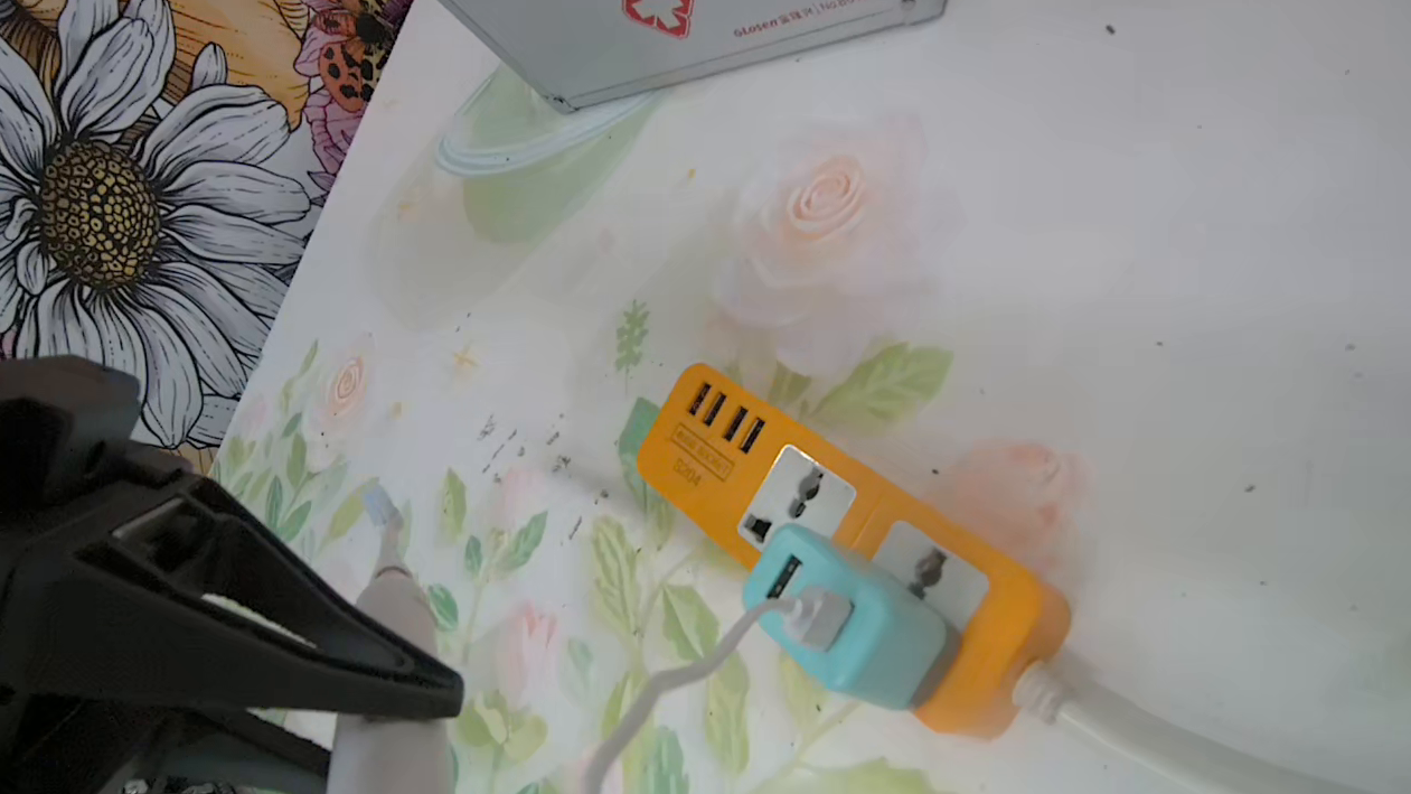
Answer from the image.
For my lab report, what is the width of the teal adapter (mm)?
30 millimetres
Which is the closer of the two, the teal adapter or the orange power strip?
the teal adapter
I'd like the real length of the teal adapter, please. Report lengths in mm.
56 millimetres
